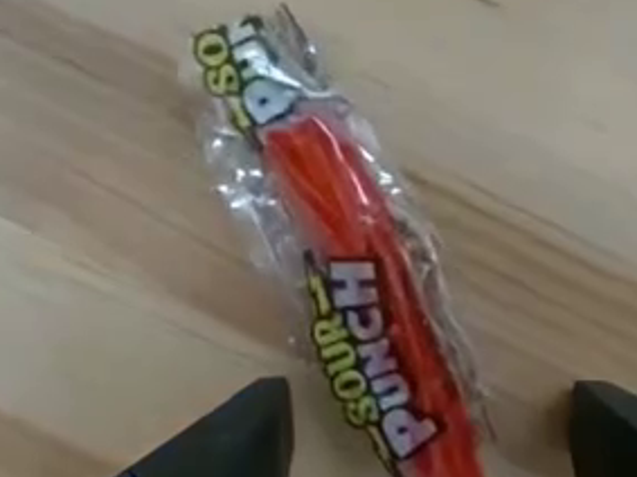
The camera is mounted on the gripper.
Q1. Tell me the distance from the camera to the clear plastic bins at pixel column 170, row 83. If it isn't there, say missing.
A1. missing

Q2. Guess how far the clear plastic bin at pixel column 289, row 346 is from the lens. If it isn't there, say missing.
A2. missing

